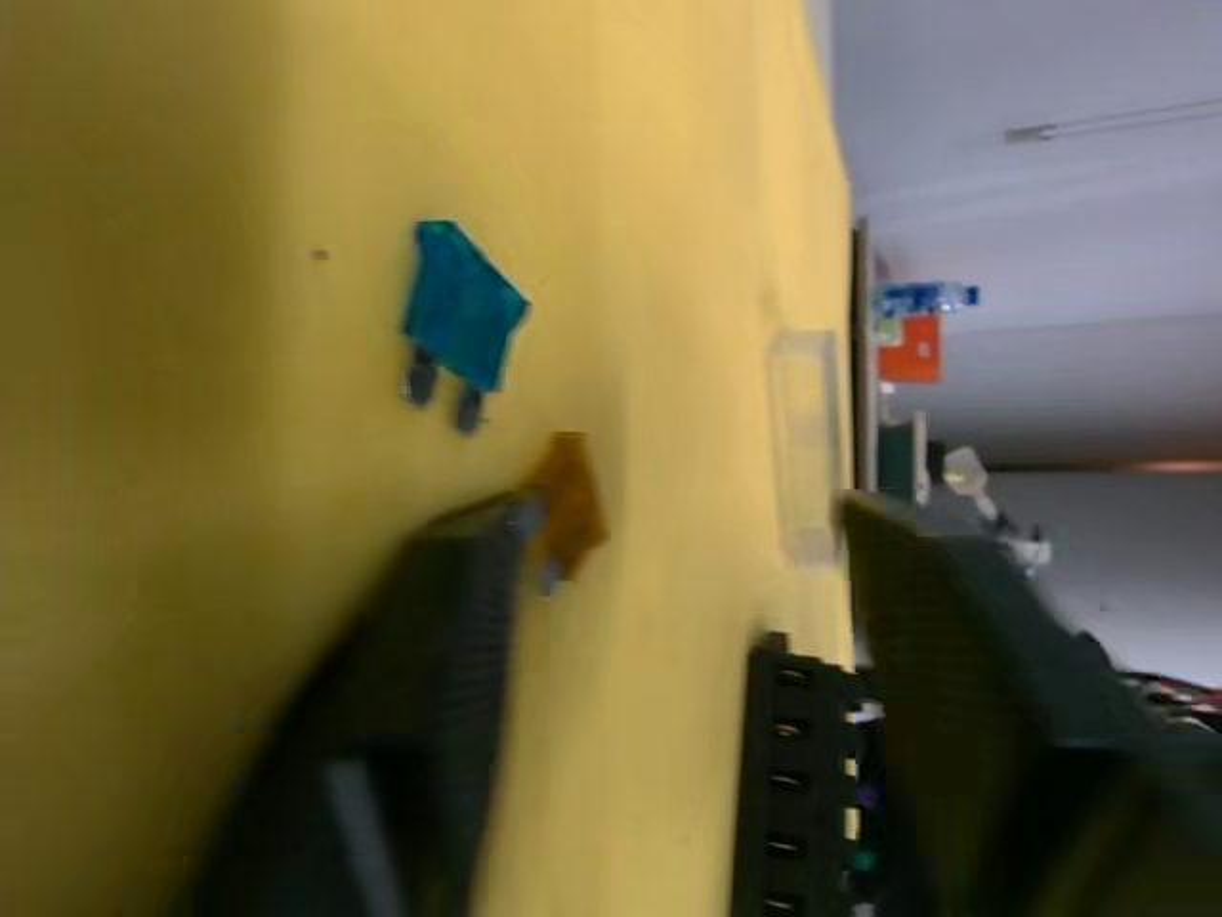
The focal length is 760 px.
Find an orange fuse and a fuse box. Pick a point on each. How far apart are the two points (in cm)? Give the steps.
Orange fuse: pixel (568, 505), depth ≈ 10.8 cm
Fuse box: pixel (800, 782), depth ≈ 22.9 cm
Difference across the image ≈ 11.1 cm
Depth difference = 22.9 - 10.8 = 12.1 cm
Total distance = sqrt(difference across the image^2 + depth difference^2) = sqrt(11.1^2 + 12.1^2) = 16.4 cm
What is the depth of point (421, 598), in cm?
6.3
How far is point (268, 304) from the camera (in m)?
0.067
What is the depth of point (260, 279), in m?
0.066
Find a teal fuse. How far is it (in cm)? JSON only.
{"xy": [463, 312], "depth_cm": 9.1}
